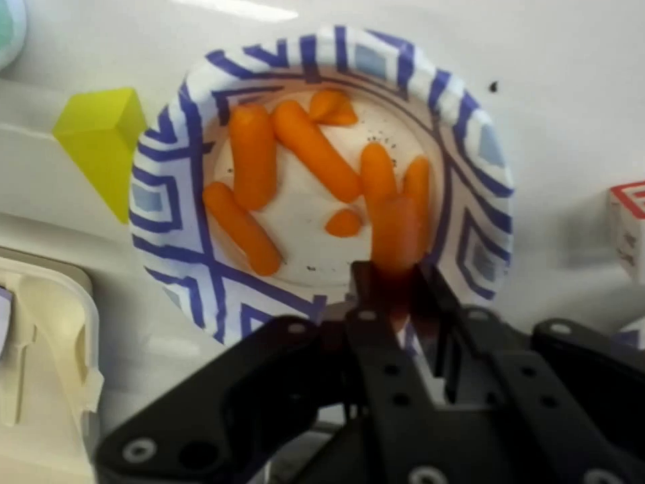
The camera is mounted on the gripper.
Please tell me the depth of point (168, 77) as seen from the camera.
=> 20.3 cm
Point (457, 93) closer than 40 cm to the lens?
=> yes
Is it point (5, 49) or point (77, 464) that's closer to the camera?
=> point (5, 49)
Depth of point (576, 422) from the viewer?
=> 8.4 cm
